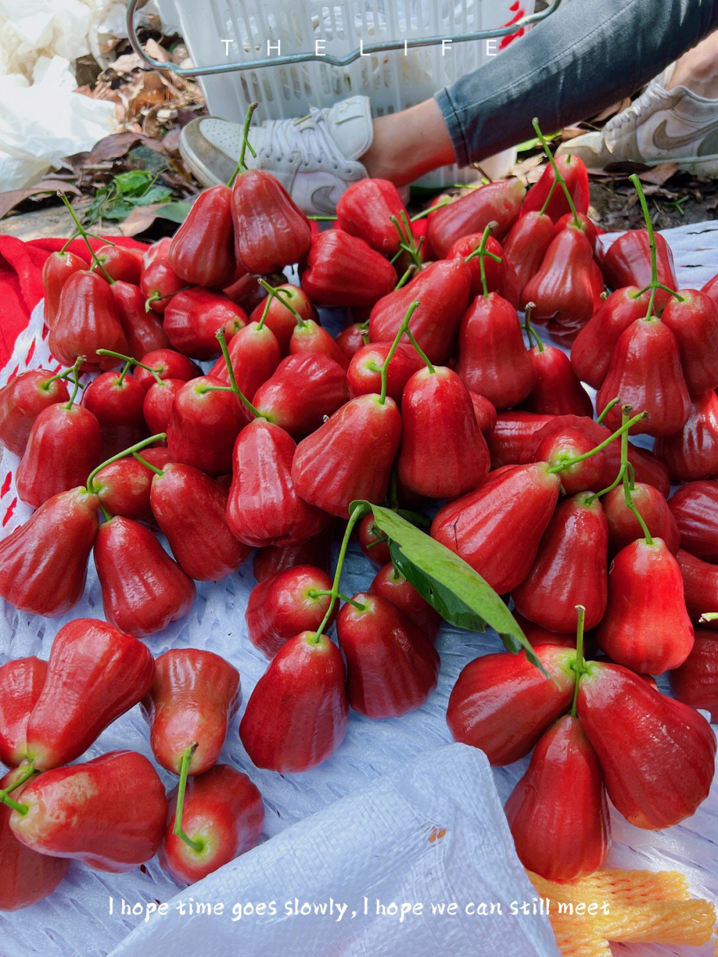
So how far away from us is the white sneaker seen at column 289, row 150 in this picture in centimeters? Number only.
119.7
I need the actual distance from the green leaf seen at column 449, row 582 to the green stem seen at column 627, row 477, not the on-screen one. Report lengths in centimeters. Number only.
14.4
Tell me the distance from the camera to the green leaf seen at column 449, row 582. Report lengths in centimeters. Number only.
56.7
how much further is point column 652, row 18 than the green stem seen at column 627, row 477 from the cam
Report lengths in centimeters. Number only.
47.9
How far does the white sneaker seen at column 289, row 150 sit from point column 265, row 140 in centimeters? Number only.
3.3
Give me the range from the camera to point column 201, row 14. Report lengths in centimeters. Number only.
116.9
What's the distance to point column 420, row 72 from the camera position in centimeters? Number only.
127.8
